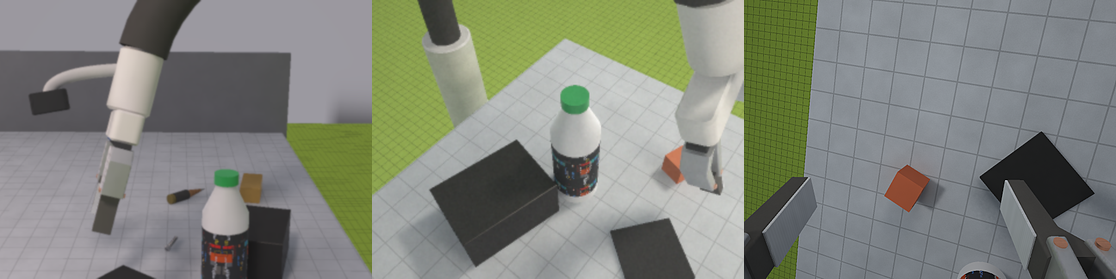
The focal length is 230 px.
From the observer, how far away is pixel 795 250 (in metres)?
1.50

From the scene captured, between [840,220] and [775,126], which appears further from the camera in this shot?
[775,126]

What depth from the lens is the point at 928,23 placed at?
0.793 feet

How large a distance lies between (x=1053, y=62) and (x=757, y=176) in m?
1.78

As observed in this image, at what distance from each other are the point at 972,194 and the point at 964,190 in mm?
10

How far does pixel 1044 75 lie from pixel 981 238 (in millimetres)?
182

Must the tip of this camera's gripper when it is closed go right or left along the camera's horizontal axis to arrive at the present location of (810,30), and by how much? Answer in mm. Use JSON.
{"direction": "left", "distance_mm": 635}

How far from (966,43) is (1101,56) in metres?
0.12

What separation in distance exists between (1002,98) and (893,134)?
12.4 centimetres

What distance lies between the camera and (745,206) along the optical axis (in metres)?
1.54

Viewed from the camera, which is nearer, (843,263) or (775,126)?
(843,263)

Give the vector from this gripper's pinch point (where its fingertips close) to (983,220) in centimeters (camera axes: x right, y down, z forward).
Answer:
(7.0, 5.9, 13.1)

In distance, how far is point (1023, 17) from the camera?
22.2 centimetres

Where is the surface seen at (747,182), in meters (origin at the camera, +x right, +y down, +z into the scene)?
(-1.176, 0.276, 1.510)

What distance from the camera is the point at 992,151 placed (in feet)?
0.80

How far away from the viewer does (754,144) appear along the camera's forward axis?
145.6cm

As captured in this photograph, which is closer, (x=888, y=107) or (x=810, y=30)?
(x=888, y=107)

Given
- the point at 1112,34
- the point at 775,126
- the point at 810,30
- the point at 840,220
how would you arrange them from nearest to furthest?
the point at 1112,34, the point at 840,220, the point at 810,30, the point at 775,126

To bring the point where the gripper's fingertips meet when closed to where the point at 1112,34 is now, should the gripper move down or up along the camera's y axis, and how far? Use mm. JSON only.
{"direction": "up", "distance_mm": 122}

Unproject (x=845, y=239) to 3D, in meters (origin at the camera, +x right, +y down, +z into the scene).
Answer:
(-0.108, 0.128, 0.301)

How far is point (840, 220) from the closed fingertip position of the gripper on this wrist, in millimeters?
214

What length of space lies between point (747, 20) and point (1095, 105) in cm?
177.6

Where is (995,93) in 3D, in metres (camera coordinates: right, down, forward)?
(0.066, -0.047, 0.236)

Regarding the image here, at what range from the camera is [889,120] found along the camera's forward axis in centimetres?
26.6

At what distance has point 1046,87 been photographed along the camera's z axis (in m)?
0.23

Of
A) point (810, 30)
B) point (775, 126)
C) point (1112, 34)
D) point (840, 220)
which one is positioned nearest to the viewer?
point (1112, 34)

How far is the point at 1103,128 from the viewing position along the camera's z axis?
21.9 cm
